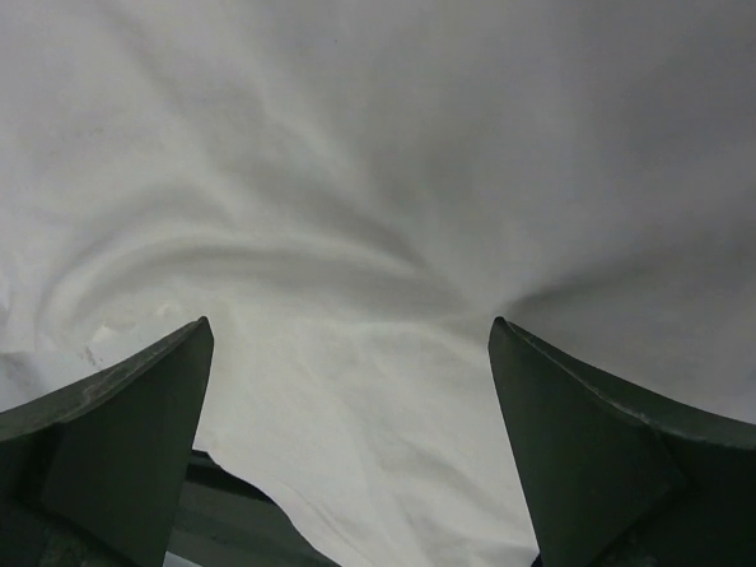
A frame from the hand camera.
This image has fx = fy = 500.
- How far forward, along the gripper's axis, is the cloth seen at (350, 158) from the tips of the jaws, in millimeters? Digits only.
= 45
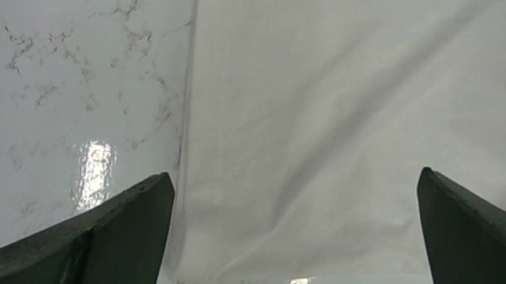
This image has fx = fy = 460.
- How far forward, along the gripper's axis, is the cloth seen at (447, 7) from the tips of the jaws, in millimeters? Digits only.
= 252
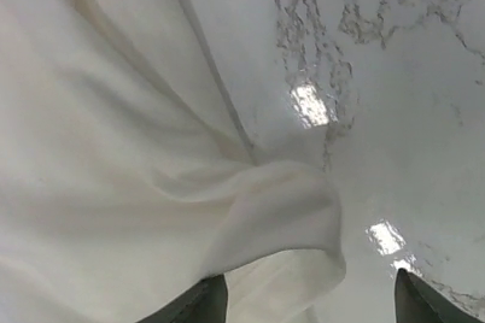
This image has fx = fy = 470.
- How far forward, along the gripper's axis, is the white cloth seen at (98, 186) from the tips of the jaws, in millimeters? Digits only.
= 51
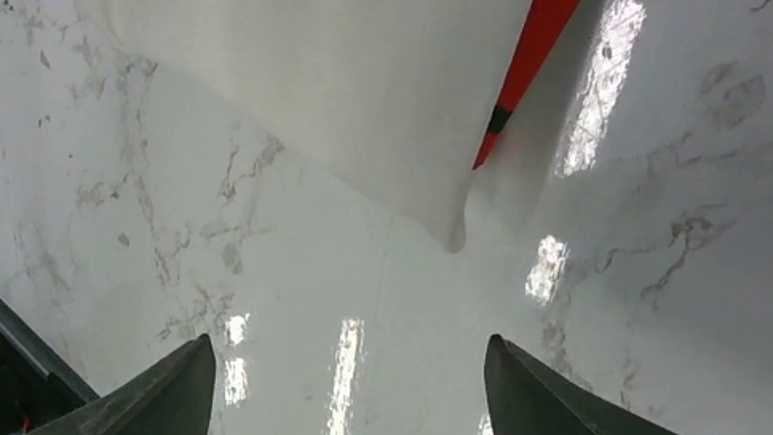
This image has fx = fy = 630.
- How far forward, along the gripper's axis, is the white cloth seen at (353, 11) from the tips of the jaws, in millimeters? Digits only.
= 69
